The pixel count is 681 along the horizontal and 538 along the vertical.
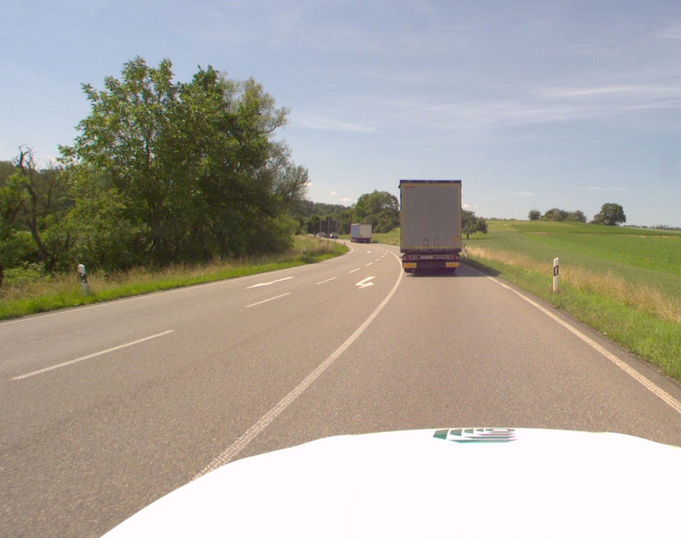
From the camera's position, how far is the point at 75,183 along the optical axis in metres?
28.5

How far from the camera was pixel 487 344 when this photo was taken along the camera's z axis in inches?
276

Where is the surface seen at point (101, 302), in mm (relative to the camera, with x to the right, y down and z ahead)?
(-5867, 808, 15151)

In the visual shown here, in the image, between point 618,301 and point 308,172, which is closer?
point 618,301

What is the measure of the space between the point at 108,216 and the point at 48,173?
3.40 metres

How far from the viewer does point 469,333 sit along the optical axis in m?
8.02

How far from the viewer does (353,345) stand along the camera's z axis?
7.66m

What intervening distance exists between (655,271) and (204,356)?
35213 millimetres

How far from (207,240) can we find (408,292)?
78.9 feet

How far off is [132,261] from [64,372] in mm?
22565

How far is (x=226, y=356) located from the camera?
7.45 m

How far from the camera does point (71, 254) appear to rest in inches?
1029

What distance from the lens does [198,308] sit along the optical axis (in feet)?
42.6

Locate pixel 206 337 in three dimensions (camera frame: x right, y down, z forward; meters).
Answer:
(-2.01, 1.08, 9.05)

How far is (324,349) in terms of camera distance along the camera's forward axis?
7.50 metres

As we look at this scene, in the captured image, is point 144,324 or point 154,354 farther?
point 144,324

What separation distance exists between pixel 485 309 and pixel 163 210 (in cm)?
2673

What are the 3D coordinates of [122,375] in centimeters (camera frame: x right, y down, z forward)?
(-239, 120, 679)

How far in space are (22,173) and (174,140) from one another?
27.9ft

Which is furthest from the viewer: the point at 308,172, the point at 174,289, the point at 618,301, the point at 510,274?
the point at 308,172

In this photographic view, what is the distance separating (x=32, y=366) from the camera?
7.70 meters

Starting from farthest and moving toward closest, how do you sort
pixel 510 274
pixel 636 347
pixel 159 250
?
pixel 159 250 → pixel 510 274 → pixel 636 347

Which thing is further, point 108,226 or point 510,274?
point 108,226
